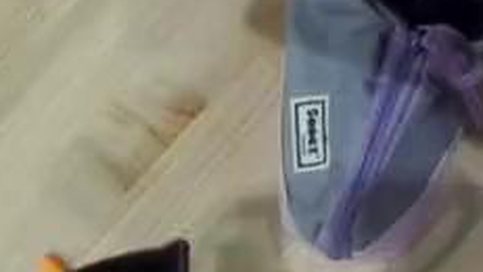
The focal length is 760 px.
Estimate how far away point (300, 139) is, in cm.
37.9
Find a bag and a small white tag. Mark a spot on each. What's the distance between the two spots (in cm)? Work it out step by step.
Bag: at (387, 76), depth: about 34.7 cm
Small white tag: at (308, 105), depth: about 37.7 cm
Offset across the image: about 3.3 cm
Depth offset = 37.7 - 34.7 = 3.0 cm
Straight-line distance = sqrt(offset across the image^2 + depth offset^2) = sqrt(3.3^2 + 3.0^2) = 4.5 cm
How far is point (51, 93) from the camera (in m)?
0.473
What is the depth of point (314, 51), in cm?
37.7
